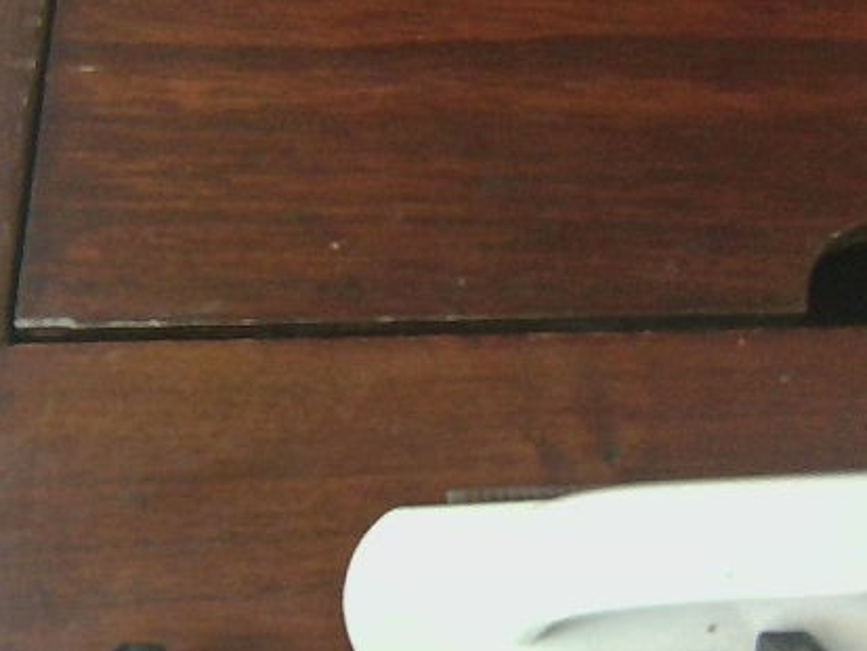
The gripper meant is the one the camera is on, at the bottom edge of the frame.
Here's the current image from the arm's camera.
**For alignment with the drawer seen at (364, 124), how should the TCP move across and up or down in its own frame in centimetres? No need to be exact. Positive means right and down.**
(-2, -8)

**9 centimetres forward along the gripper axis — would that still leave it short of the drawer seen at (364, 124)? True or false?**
False

